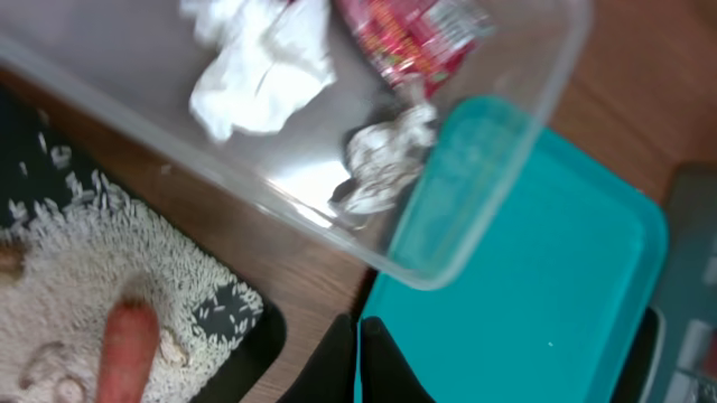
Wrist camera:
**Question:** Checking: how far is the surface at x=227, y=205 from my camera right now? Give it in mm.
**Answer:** Depth: 239 mm.

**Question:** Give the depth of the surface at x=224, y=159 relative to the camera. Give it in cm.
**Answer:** It's 23.5 cm away.

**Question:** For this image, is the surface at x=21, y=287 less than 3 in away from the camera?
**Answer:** No

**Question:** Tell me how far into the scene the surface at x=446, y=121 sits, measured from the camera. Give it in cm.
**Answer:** Approximately 27.8 cm.

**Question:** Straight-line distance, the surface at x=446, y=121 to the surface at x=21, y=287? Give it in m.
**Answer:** About 0.286 m apart.

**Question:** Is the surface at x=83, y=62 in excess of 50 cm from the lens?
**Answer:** No

